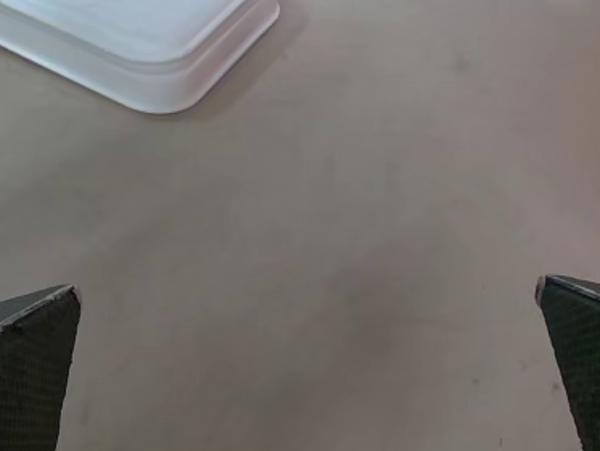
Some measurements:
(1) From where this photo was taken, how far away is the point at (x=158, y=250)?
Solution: That's 15.7 cm.
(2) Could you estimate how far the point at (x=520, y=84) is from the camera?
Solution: Roughly 21.9 cm from the viewpoint.
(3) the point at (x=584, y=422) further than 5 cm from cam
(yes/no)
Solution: Yes.
